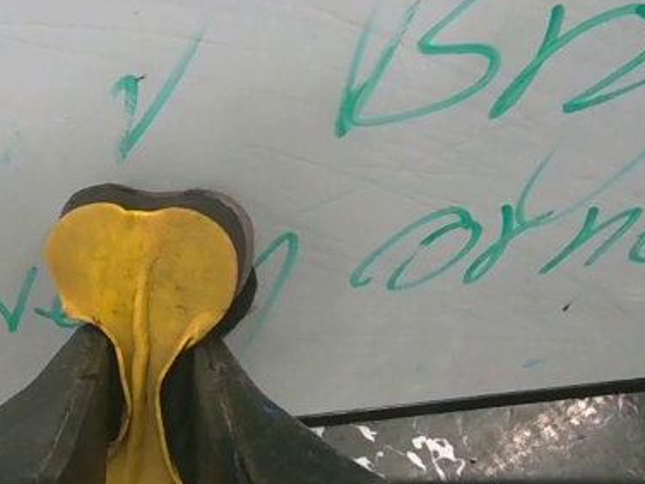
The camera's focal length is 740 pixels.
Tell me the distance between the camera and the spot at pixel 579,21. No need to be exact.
around 13 centimetres
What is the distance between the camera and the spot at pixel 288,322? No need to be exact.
around 18 centimetres
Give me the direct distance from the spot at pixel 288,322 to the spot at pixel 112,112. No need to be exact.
around 7 centimetres
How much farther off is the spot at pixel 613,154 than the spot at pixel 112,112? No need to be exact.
around 3 centimetres
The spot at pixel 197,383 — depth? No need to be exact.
around 11 centimetres
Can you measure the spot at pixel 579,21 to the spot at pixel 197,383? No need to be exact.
around 8 centimetres
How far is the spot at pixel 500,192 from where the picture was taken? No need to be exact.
around 16 centimetres
